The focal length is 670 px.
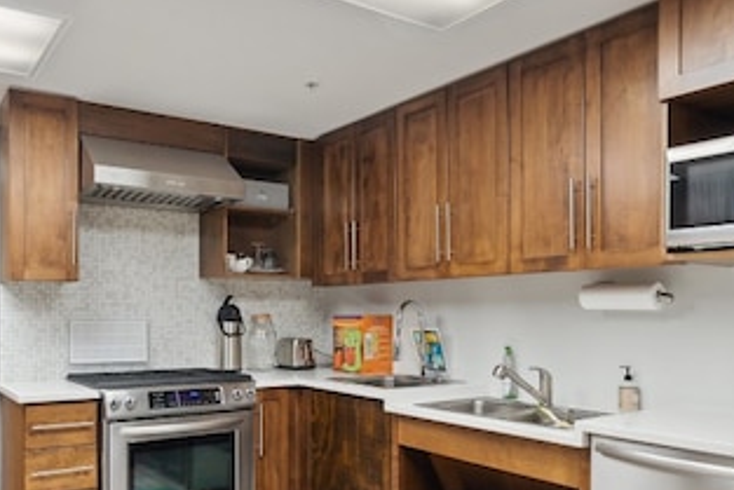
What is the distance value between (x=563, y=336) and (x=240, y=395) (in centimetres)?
153

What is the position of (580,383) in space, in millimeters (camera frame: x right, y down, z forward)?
(892, 602, 2961)

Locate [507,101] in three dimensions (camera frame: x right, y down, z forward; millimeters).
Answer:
(557, -572, 2962)

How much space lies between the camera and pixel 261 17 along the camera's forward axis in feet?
7.98

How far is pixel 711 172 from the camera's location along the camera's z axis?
216 cm

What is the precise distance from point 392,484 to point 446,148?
5.06ft

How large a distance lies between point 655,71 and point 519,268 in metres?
0.84

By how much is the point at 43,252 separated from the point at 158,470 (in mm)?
1169

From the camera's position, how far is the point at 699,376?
2581mm

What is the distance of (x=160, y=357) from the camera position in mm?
3699

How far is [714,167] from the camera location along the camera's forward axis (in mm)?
2154

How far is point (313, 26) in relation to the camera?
8.34ft

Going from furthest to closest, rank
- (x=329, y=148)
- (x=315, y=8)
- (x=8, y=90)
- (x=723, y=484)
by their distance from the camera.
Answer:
(x=329, y=148) → (x=8, y=90) → (x=315, y=8) → (x=723, y=484)

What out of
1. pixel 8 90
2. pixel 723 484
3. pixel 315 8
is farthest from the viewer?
pixel 8 90

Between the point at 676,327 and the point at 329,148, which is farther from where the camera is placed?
the point at 329,148

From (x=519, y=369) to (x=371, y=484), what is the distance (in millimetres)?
865

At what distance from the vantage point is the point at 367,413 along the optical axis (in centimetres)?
311

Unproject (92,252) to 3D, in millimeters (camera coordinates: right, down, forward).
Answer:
(-1491, 39, 3502)

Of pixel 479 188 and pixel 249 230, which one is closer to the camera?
pixel 479 188

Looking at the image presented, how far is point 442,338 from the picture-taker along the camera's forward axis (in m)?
3.62

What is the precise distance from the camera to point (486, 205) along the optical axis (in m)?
3.02

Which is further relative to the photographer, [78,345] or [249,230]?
[249,230]

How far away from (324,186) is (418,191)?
2.77ft
